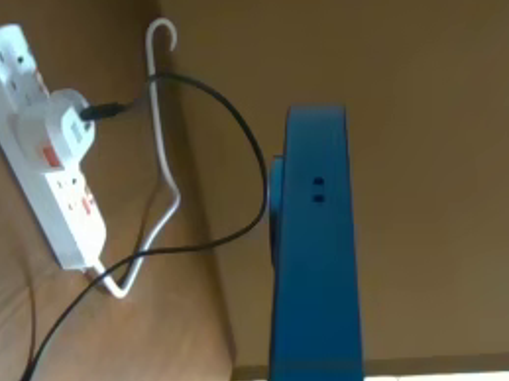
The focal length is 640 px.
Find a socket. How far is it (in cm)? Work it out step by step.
Position in the image: (32, 114)
Endpoints: (9, 160), (87, 122)
Size in the image = sqrt((87 - 9)^2 + (160 - 122)^2) = 87 px
Actual size ≈ 6.6 cm
Distance = focal length * actual size / size in the image = 640 * 6.6 / 87 = 48.6 cm
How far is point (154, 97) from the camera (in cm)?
81.7
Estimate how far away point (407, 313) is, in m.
1.017
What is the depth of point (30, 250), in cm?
50.8
